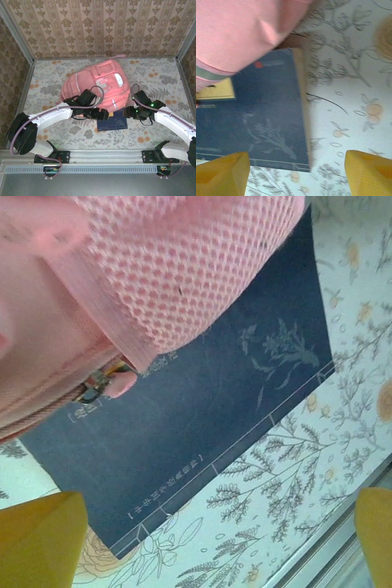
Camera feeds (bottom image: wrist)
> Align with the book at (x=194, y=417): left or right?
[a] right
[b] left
b
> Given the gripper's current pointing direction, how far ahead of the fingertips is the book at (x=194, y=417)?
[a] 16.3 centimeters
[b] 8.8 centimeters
b
